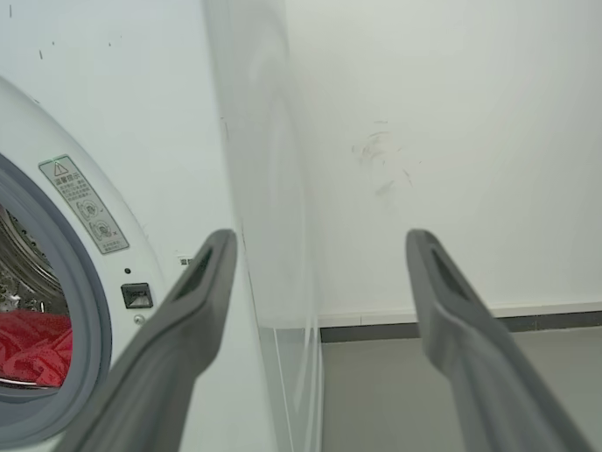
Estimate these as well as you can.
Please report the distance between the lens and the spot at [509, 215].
~35.8 inches

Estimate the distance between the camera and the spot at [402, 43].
~31.9 inches

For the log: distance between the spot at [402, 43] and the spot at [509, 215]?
~16.8 inches

